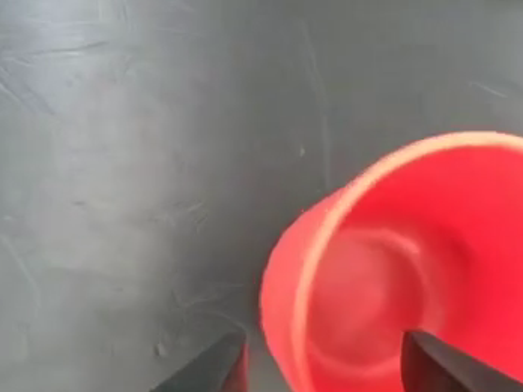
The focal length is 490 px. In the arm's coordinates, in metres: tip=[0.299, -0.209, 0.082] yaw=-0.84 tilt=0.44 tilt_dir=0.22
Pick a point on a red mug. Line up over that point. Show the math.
Red mug: pixel (459, 310)
Going straight down, the gripper lands at: (276, 331)
Gap right in the image ~ 0.069 m
Gap up in the image ~ 0.007 m
Image right, in the arm's axes = (cos(yaw), sin(yaw)) = (cos(-0.84), sin(-0.84)) = (0.667, -0.745)
Image up, in the arm's axes = (-sin(yaw), cos(yaw)) = (0.745, 0.667)
Move = gap right * image right + gap up * image up = 0.069 * (0.667, -0.745) + 0.007 * (0.745, 0.667) = (0.051, -0.047) m
Goal = tip + move = (0.299, -0.209) + (0.051, -0.047) = (0.350, -0.256) m
Distance to move = sqrt(0.051**2 + (-0.047)**2) = 0.069 m
Lined up already (within 0.02 m)? 0.069 >= 0.02, so no
